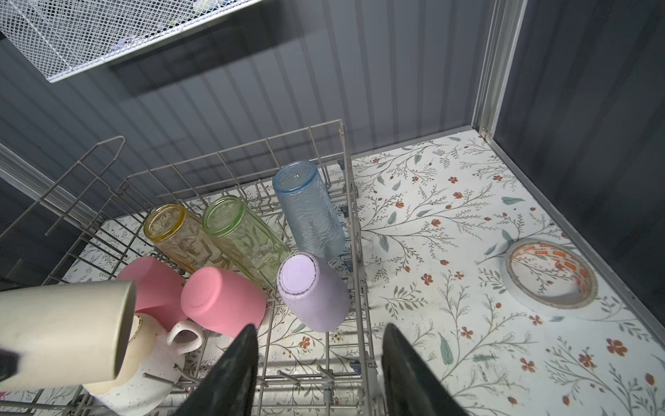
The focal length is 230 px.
**Out of the beige tumbler located at <65, 325> and the cream speckled handled mug located at <132, 395>, which is closer in? Reply in plain English.**
Depth-wise, of the beige tumbler located at <65, 325> and the cream speckled handled mug located at <132, 395>, the nearer is the beige tumbler.

**Depth reading at the pink tumbler located at <222, 301> in inches? Reply in plain English.**
The pink tumbler located at <222, 301> is at a depth of 11.3 inches.

**I'd like the distance from the camera to the tape roll. Answer in inches. Reply in plain English.**
Looking through the camera, the tape roll is about 12.4 inches away.

**How long does the pink tumbler located at <222, 301> measure from end to end in inches? Reply in plain English.**
The actual length of the pink tumbler located at <222, 301> is close to 4.5 inches.

**How far apart are the pink tumbler located at <222, 301> and the cream speckled handled mug located at <132, 395> in real space, point to point in inches? Reply in plain English.**
The estimated distance from the cream speckled handled mug located at <132, 395> to the pink tumbler located at <222, 301> is 6.0 inches.

